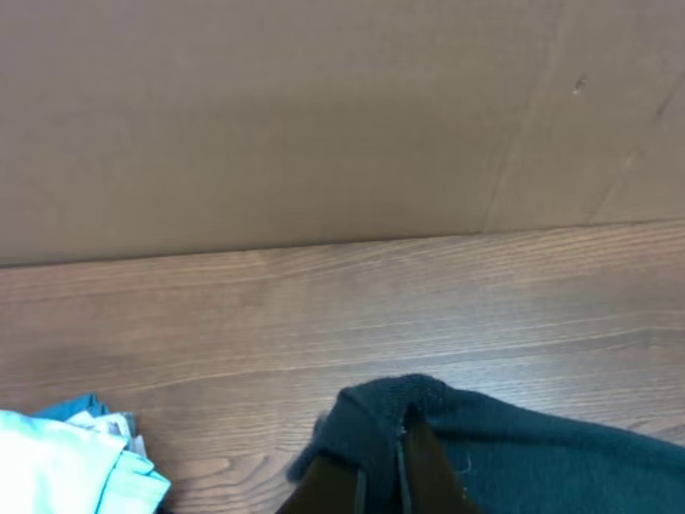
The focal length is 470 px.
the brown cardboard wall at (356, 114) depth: 16.7 inches
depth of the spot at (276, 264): 24.0 inches
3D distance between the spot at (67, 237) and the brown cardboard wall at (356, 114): 15.7 inches
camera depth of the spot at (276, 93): 15.9 inches
